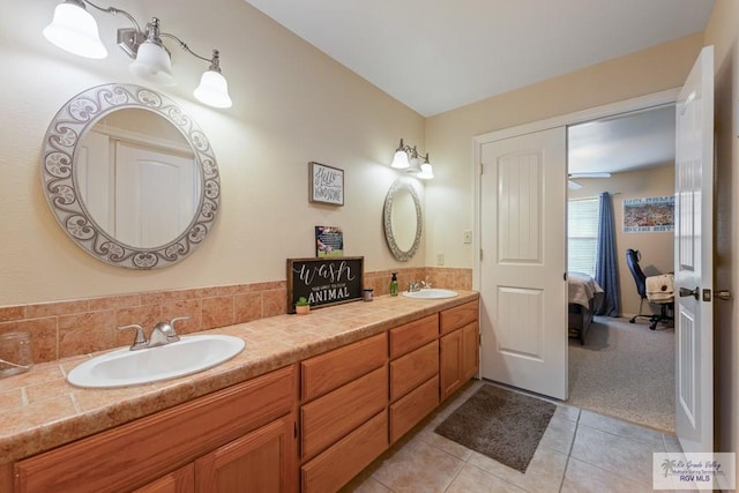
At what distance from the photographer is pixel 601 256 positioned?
5.32m

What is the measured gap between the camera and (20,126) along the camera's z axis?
3.34 ft

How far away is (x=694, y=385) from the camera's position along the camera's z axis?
1.46 metres

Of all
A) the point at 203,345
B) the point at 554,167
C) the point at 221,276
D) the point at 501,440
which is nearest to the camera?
the point at 203,345

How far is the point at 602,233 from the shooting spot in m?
5.31

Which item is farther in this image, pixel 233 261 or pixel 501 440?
pixel 501 440

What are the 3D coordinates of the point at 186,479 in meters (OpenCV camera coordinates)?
(-0.53, 0.68, 0.89)

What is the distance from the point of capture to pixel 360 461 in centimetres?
147

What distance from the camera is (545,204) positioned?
93.0 inches

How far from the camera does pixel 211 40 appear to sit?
1.49 metres

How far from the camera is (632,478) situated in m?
1.55

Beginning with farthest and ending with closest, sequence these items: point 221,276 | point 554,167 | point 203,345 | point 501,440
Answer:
point 554,167 → point 501,440 → point 221,276 → point 203,345

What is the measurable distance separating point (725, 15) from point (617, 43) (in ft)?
1.82

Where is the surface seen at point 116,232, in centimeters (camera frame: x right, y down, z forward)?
(-99, -5, 119)

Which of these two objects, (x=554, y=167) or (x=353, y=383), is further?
(x=554, y=167)

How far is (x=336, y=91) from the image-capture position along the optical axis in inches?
84.1

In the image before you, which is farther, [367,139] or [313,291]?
[367,139]

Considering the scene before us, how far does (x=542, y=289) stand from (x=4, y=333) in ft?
9.44

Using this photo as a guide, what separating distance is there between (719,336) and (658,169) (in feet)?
15.7

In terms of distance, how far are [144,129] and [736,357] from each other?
2.64m

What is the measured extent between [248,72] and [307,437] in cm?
180

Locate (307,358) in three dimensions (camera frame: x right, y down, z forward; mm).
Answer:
(-250, 453, 1229)

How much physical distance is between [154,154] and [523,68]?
2.42 meters
